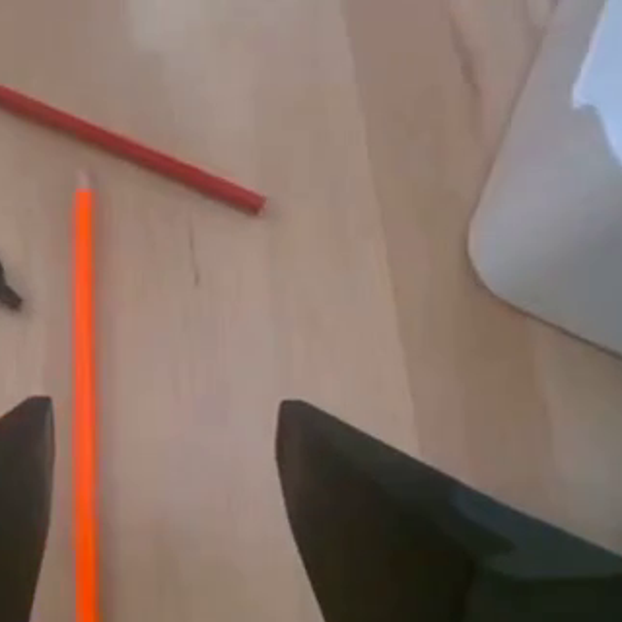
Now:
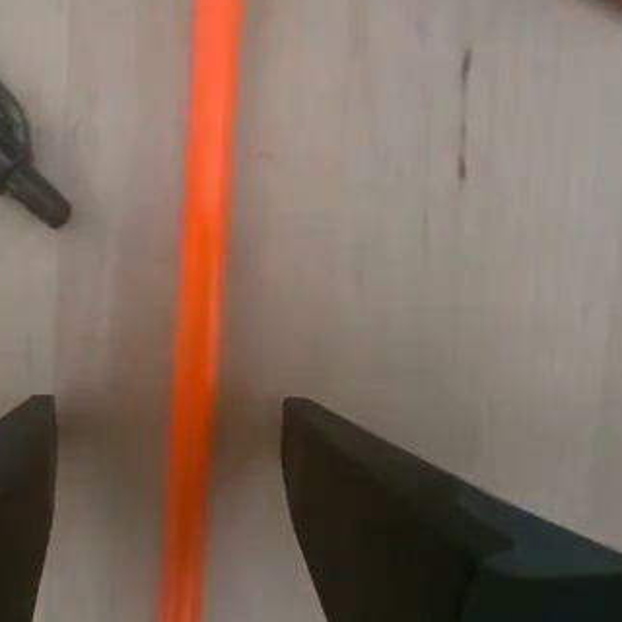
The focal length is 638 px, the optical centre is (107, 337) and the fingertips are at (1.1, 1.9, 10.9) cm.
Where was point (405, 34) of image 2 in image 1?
[164, 224]
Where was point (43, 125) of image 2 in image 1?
[9, 266]
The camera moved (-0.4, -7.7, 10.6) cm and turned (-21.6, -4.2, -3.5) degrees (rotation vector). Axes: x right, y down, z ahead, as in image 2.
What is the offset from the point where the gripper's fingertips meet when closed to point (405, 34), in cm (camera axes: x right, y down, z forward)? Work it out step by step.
In image 1: (164, 224)
Lens distortion: small
With the camera's turn undone = (164, 224) rotated by (21.6, 4.2, 3.5) degrees = (241, -53)
Disparity in x = 241 - 405 = -164 px
Pixels from centre = 241 - 107 = 134 px
Depth = (focal length * move right - pixels from centre * move ahead) / disparity = (638 * (-0.4) - 134 * 10.6) / (-164) = (-255.2 - 1420.4) / (-164) = -1675.6 / (-164) = 10.2 cm
Right of the camera = (x - centre x) * depth / focal length = (405 - 107) * 10.2 / 638 = 4.8 cm
Down from the camera = (y - centre y) * depth / focal length = (34 - 337) * 10.2 / 638 = -4.8 cm
Offset = (right, down, depth) - fingertips = (4.8, -4.8, 10.2) - (1.1, 1.9, 10.9) = (3.7, -6.7, -0.7) cm
Would the fingertips close on that exact spot? no
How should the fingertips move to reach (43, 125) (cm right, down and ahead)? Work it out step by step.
In image 1: (9, 266)
Lens distortion: small
With the camera's turn undone = (9, 266) rotated by (21.6, 4.2, 3.5) degrees = (61, -5)
Disparity in y = -5 - 125 = -130 px
Pixels from centre = -5 - 337 = -342 px
Depth = (focal length * move down - pixels from centre * move ahead) / disparity = (638 * (-7.7) - (-342) * 10.6) / (-130) = (-4912.6 - (-3625.2)) / (-130) = -1287.4 / (-130) = 9.9 cm
Right of the camera = (x - centre x) * depth / focal length = (43 - 107) * 9.9 / 638 = -1.0 cm
Down from the camera = (y - centre y) * depth / focal length = (125 - 337) * 9.9 / 638 = -3.3 cm
Offset = (right, down, depth) - fingertips = (-1.0, -3.3, 9.9) - (1.1, 1.9, 10.9) = (-2.1, -5.2, -1.0) cm
Would the fingertips close on that exact spot? no
